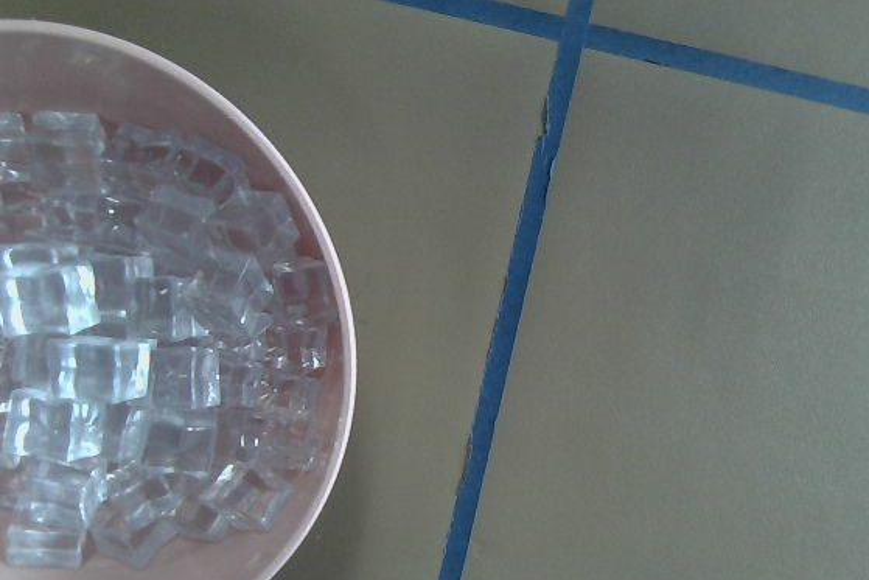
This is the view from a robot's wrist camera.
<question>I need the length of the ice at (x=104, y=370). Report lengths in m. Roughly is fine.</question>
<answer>Around 0.03 meters</answer>
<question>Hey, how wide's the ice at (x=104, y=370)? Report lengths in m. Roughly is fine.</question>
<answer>Around 0.02 meters</answer>
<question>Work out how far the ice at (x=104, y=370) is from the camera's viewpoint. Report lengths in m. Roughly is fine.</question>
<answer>Around 0.26 meters</answer>
